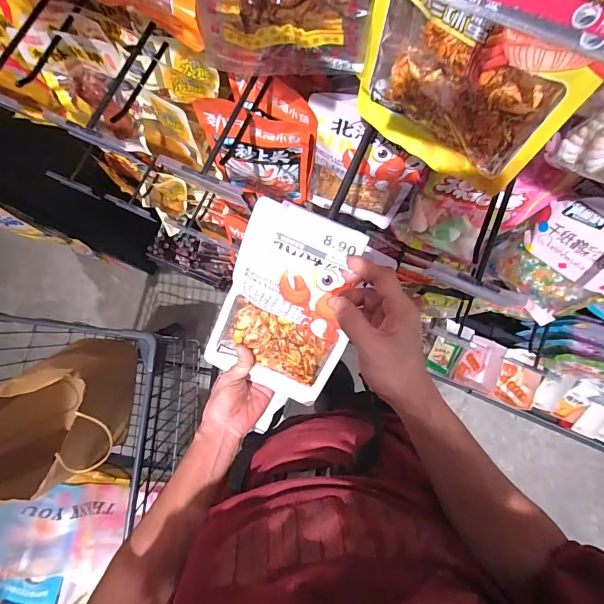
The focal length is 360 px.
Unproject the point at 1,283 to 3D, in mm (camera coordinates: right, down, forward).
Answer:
(-1243, -78, 1475)

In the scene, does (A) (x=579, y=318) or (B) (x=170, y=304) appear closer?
(A) (x=579, y=318)

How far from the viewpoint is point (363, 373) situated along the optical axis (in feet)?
1.041

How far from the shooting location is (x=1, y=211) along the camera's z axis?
0.696 meters

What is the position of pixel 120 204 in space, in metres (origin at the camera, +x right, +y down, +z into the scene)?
(-0.376, -0.202, 0.741)

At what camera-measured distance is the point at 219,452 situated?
451 mm

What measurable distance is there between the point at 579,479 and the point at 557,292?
3.704 feet

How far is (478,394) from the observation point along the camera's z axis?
116.3 cm

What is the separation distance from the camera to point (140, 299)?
138.8cm

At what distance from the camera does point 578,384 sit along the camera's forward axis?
3.514 ft

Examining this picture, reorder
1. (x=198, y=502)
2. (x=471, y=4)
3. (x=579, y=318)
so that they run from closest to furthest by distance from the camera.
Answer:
(x=471, y=4) < (x=198, y=502) < (x=579, y=318)

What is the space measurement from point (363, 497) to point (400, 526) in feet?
0.125

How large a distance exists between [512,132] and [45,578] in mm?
1068

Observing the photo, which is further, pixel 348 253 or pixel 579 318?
pixel 579 318

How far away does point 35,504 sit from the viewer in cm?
71.9

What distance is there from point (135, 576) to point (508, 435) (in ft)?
4.480

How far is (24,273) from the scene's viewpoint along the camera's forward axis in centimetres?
144.0

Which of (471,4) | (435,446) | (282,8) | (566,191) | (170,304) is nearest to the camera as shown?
(471,4)

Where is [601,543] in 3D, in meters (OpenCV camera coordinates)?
(1.100, 0.885, 1.310)

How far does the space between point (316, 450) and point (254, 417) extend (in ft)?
0.382

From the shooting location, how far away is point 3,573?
0.737m

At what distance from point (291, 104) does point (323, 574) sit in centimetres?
51.0
